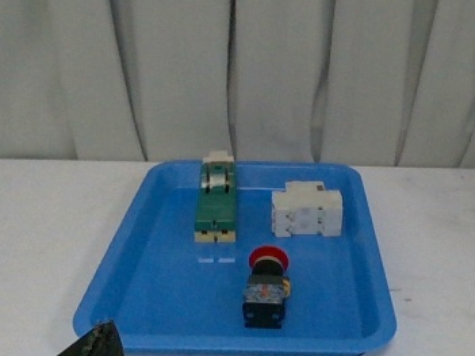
Query: How far laterally do the gripper fingers have to travel to be aligned with the button at pixel (269, 287)?
Result: Left 1.8 centimetres.
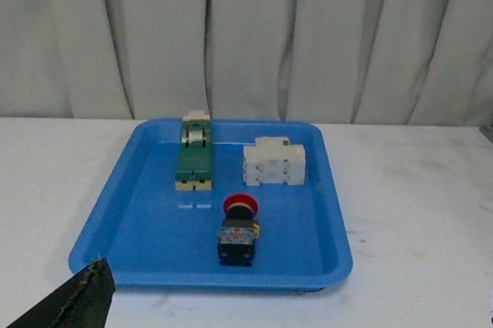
Query: How far laterally do the gripper fingers have to travel to be aligned with the blue tray at pixel (151, 231)?
A) left 11.8 centimetres
B) right 11.8 centimetres
Result: A
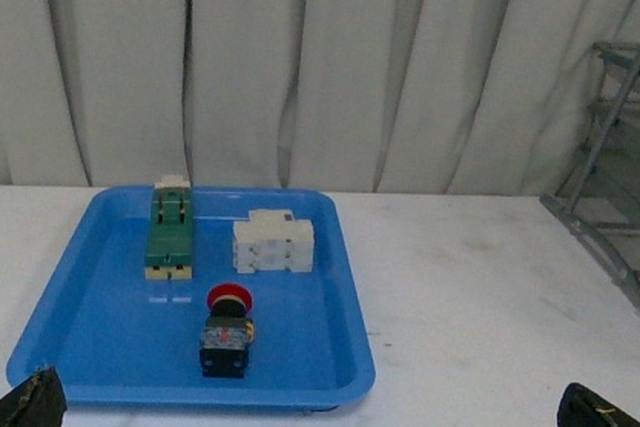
Query: How far laterally do the gripper fingers have to travel to be aligned with the button at pixel (227, 329)?
A) right 2.1 centimetres
B) left 2.1 centimetres
Result: B
